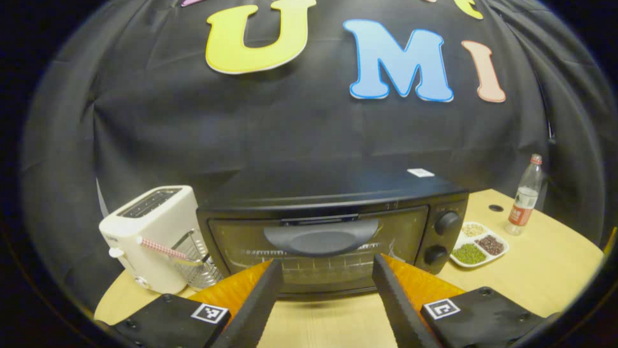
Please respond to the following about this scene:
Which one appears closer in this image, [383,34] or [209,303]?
[209,303]

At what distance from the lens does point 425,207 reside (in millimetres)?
211

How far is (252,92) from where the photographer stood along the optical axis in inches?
19.17

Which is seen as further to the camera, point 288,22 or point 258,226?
point 288,22

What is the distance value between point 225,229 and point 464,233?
0.48 meters

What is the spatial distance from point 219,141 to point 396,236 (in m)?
0.50

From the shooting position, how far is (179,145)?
0.51 metres

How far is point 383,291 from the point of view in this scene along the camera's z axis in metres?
0.10

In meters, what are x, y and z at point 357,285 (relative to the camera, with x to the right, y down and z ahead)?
(0.069, 0.187, 0.254)

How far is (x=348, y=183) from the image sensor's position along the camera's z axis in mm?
269

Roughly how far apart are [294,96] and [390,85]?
0.27m

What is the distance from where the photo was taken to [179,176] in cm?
53.6

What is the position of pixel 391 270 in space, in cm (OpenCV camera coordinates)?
(5.3, 7.3, 11.2)

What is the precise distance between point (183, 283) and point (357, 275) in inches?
12.84

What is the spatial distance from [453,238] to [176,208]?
0.47m

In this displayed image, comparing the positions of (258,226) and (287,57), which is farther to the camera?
(287,57)

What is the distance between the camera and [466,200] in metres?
0.21

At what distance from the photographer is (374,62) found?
1.540 ft

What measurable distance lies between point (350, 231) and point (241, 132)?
0.43 meters

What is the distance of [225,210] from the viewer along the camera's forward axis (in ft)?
0.70

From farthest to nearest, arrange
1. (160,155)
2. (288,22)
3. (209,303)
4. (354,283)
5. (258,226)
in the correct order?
(160,155)
(288,22)
(354,283)
(258,226)
(209,303)

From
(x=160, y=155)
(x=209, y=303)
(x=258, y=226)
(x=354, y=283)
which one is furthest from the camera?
(x=160, y=155)

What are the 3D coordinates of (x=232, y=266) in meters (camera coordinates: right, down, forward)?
(-0.107, 0.144, 0.241)
